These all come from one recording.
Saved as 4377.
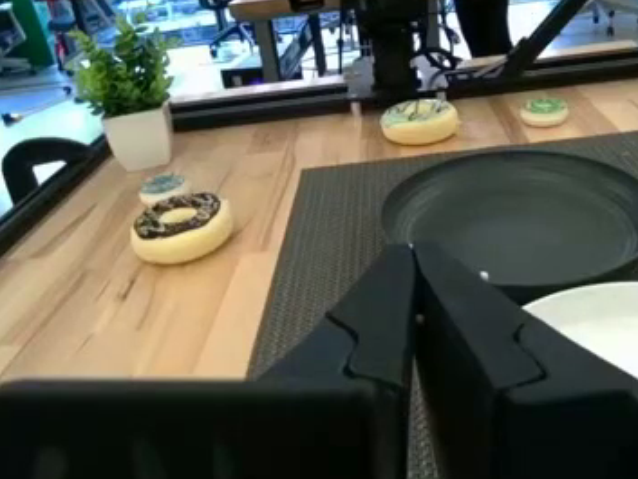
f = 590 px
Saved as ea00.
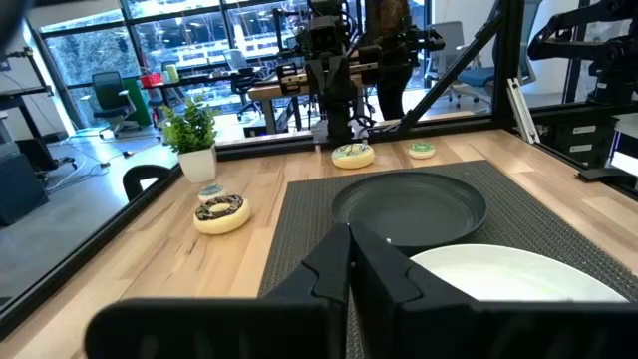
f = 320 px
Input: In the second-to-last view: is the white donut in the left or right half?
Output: Left
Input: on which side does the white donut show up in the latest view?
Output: Left
